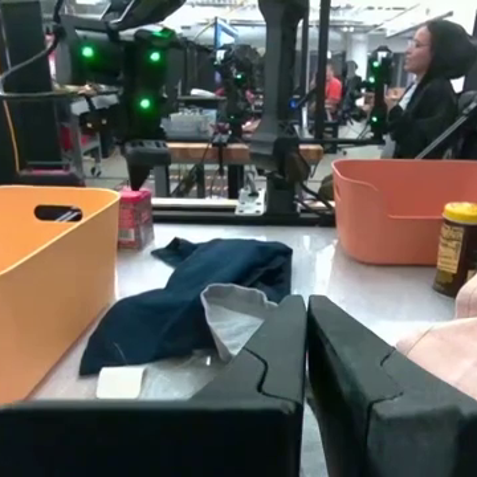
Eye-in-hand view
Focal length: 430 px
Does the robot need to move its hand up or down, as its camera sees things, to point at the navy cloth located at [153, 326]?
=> down
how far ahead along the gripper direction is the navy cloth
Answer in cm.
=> 26.5
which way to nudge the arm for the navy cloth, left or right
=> left
